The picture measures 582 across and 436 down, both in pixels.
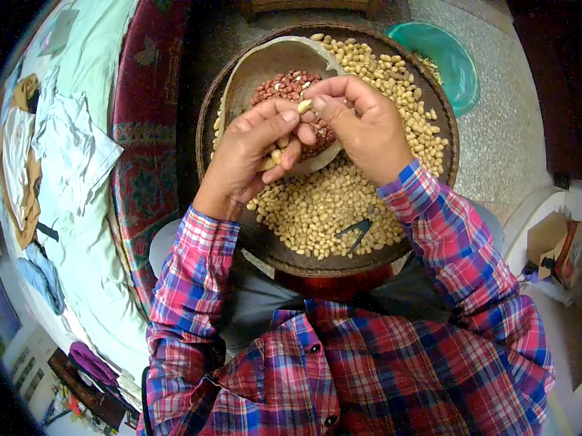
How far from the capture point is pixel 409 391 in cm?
13.8

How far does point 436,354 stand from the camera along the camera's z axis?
169 mm

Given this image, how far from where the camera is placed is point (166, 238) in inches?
12.41

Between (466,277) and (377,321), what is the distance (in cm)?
13.1

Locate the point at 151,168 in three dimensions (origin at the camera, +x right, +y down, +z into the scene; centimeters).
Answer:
(-25.6, -9.0, 34.2)

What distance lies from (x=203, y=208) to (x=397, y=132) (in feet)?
0.662

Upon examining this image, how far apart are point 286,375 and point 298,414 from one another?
2.06 inches

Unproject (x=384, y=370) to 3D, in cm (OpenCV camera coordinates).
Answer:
(9.1, 15.6, 17.3)

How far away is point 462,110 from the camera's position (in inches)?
13.72

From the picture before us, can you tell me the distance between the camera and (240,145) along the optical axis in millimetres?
192

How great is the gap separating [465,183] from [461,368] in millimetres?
735

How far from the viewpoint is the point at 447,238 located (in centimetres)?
17.9

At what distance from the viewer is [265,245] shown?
44.0cm

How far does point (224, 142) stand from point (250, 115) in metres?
0.041

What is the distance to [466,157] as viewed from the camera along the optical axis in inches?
23.47

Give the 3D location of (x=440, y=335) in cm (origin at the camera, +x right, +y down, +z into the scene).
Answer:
(16.6, 13.4, 18.3)

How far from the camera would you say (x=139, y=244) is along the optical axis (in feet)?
1.038
